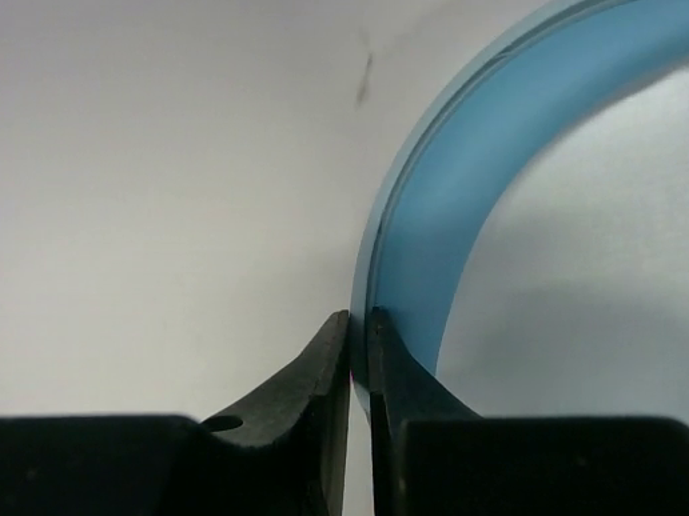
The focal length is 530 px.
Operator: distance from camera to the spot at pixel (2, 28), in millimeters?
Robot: approximately 233 millimeters
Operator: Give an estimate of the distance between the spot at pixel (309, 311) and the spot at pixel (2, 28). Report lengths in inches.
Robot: approximately 7 inches
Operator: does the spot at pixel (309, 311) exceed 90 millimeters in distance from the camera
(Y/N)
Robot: Y
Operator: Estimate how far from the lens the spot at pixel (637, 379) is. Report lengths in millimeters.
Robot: approximately 174 millimeters
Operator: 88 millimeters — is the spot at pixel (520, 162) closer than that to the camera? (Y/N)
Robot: N
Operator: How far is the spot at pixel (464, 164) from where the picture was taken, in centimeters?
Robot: approximately 17 centimeters
